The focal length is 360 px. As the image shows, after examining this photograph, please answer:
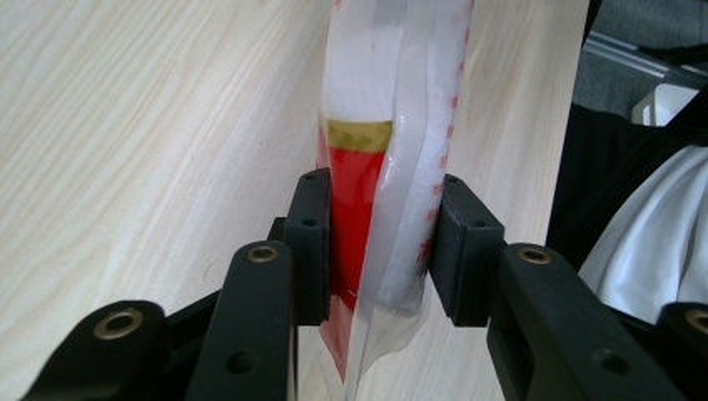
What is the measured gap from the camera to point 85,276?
0.195m

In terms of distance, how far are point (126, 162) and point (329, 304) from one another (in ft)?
0.633

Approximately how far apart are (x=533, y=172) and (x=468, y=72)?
0.285 feet

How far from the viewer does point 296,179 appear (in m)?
0.225

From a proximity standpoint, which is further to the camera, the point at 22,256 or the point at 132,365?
the point at 22,256

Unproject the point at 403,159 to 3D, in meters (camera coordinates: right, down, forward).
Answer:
(0.011, -0.009, 0.082)

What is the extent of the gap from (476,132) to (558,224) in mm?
129

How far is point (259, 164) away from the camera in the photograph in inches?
8.94

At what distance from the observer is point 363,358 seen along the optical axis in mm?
96

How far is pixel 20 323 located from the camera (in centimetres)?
18.5

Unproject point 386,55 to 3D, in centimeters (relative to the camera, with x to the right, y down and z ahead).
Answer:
(0.7, -3.2, 7.9)

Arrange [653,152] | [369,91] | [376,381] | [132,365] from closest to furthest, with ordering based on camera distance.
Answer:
[132,365] → [369,91] → [376,381] → [653,152]

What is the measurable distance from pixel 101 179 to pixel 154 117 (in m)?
0.050

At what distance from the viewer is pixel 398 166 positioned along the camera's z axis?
0.083 meters

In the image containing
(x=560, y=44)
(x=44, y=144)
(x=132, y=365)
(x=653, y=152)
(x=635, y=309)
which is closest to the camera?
(x=132, y=365)

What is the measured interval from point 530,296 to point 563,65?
0.906 feet

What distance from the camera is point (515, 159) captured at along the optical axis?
0.243m

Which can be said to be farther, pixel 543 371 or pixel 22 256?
pixel 22 256

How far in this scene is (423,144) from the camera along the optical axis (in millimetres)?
82

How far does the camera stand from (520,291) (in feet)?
0.219

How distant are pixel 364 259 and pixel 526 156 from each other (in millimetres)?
198

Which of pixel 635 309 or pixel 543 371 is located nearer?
pixel 543 371

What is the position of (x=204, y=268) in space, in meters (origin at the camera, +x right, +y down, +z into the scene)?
(-0.084, 0.038, 0.202)
